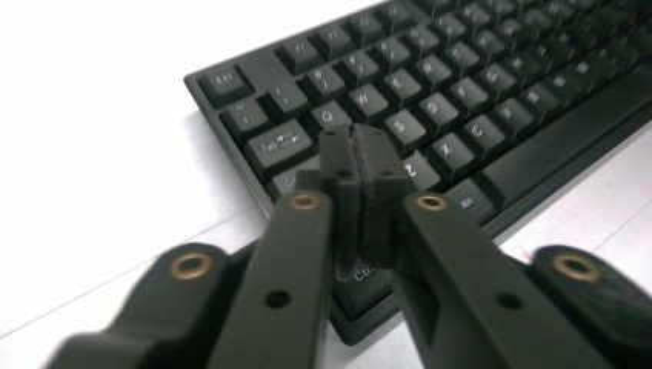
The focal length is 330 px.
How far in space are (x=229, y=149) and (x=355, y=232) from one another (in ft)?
0.237

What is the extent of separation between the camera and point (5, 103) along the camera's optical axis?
0.151 m

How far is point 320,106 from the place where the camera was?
0.137 m

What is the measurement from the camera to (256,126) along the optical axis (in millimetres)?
131

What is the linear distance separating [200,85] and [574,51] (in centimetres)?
18.3

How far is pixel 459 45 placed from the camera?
161 mm

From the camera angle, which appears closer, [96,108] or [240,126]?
[240,126]

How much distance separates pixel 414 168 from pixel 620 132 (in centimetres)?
10.4

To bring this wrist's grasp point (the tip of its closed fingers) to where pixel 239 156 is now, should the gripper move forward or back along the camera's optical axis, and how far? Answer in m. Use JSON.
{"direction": "forward", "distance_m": 0.020}

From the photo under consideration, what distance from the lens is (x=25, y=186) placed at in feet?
0.437

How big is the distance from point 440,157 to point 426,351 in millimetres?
85

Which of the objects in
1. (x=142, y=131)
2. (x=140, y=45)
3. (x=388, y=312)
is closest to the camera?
(x=388, y=312)

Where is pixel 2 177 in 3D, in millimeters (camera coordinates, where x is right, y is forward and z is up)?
(-131, 134, 3)

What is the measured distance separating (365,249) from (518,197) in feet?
0.273

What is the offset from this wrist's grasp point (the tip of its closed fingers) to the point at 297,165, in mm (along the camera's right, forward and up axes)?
(-16, 22, 3)

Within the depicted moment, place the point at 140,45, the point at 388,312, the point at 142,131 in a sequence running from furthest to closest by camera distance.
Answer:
the point at 140,45 > the point at 142,131 > the point at 388,312

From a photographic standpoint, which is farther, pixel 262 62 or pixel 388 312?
pixel 262 62

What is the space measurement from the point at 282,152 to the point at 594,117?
0.141 m

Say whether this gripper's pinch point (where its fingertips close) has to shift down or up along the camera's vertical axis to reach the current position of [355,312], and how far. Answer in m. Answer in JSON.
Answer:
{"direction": "down", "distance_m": 0.045}

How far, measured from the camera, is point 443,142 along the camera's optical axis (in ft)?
0.440

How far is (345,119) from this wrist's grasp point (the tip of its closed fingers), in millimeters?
36

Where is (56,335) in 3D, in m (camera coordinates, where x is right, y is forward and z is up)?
(-0.089, 0.109, -0.050)

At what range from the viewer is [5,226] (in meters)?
0.125

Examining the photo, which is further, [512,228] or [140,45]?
[140,45]

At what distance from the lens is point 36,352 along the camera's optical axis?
10.6 centimetres

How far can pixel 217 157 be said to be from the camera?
0.147 m

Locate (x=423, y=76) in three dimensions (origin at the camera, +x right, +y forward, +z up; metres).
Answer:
(0.044, 0.151, 0.049)
